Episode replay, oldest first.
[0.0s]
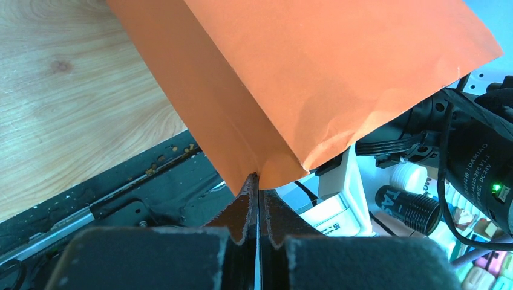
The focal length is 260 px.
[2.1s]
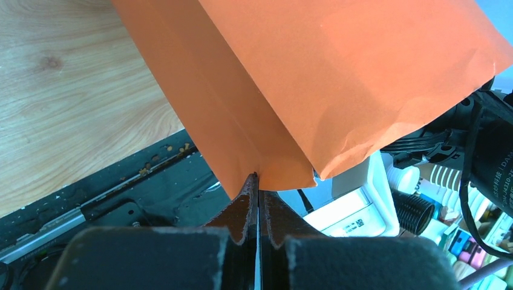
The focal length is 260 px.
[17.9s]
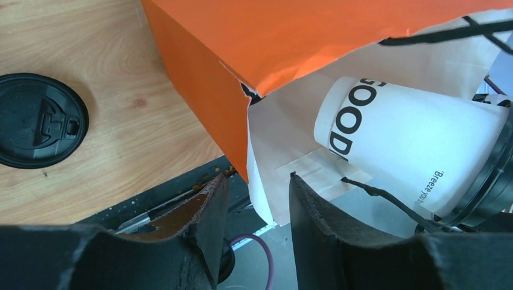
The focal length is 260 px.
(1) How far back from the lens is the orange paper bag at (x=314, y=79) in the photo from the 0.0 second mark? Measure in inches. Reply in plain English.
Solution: It's 4.8 in away.
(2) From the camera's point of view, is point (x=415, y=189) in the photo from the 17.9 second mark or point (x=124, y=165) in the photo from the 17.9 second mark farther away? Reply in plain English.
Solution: Looks like point (x=124, y=165) in the photo from the 17.9 second mark.
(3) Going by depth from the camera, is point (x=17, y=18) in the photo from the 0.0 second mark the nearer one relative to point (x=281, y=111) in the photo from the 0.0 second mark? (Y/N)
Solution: N
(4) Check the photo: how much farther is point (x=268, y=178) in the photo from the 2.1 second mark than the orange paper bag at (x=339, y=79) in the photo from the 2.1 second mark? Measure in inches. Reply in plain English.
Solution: It's 1.0 in farther away.
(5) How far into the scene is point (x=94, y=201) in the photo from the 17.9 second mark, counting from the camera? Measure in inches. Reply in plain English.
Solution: 13.5 in or so.
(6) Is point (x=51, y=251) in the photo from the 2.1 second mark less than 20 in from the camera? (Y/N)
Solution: Y
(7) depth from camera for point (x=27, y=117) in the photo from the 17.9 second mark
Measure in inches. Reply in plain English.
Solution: Estimated at 10.2 in.
